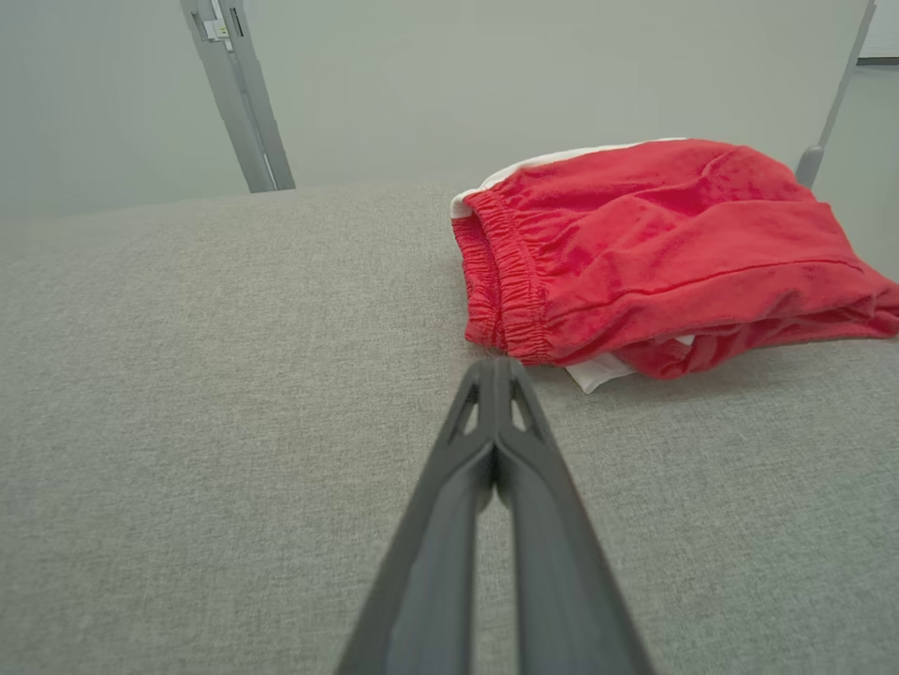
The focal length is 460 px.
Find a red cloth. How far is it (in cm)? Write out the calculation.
Pixel: (651, 242)
Endpoints: (468, 296), (839, 225)
Size in pixels = √((839 − 468)² + (296 − 225)²) = 378 px
True size ≈ 17.1 cm
Depth = focal length × true size / size in pixels = 460 × 17.1 / 378 = 20.8 cm
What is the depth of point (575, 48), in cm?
68.7
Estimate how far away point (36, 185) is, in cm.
69.6
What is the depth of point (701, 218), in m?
0.212
